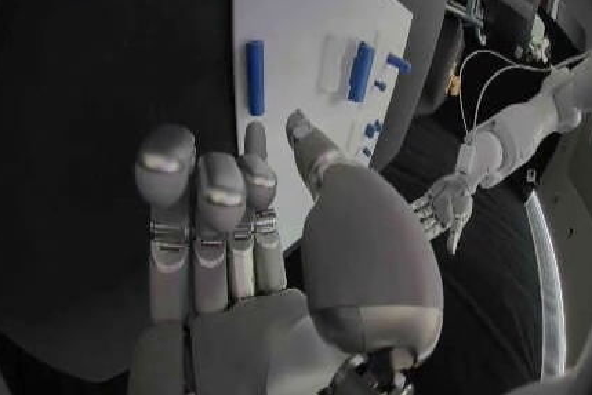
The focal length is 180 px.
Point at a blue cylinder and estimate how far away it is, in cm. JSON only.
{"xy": [362, 66], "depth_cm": 19.6}
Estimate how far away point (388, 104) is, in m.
0.37
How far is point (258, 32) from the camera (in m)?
0.13
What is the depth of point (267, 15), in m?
0.13
